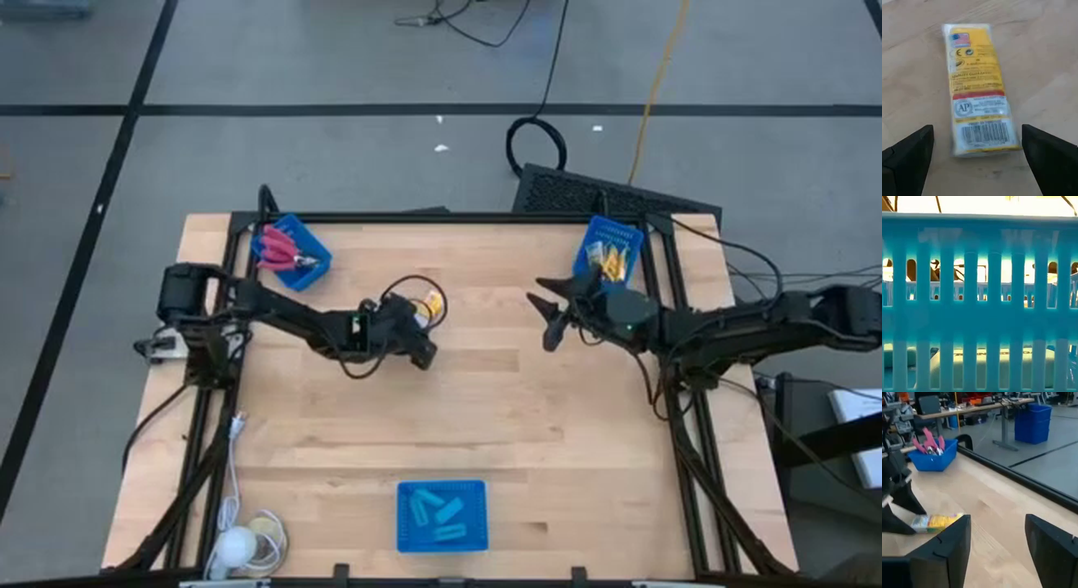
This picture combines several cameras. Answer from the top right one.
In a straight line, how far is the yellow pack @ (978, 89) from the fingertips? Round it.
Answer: 3 cm
